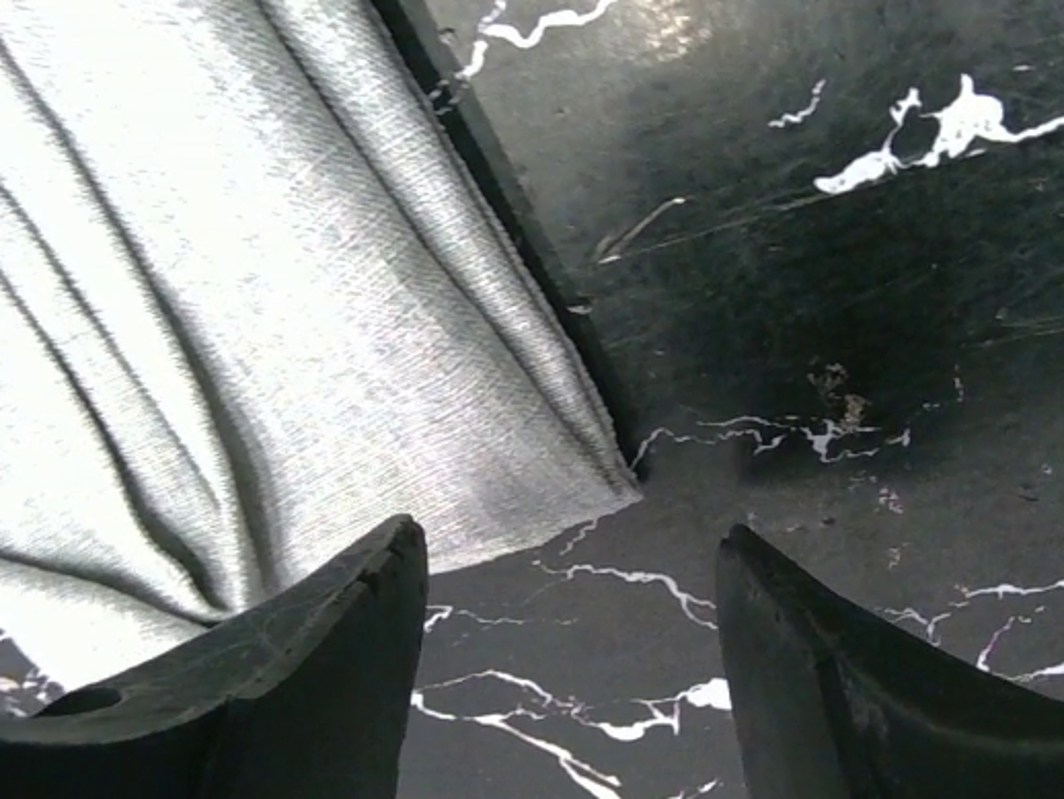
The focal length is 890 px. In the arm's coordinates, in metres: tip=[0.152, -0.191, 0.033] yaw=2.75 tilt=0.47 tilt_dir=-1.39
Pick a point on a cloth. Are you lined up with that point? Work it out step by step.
Cloth: at (128, 276)
Spot straight below the gripper: (577, 515)
Error right in the image ≈ -0.090 m
Error up in the image ≈ 0.033 m
Image right, in the arm's axes = (cos(yaw), sin(yaw)) = (cos(2.75), sin(2.75)) = (-0.924, 0.382)
Image up, in the arm's axes = (-sin(yaw), cos(yaw)) = (-0.382, -0.924)
Move = error right × image right + error up × image up = -0.090 × (-0.924, 0.382) + 0.033 × (-0.382, -0.924) = (0.071, -0.065) m
Target = tip + move = (0.152, -0.191) + (0.071, -0.065) = (0.223, -0.256) m
Length of the move = √(0.071² + (-0.065)²) = 0.096 m
Lined up (within 0.02 m)? 0.096 ≥ 0.02, so no
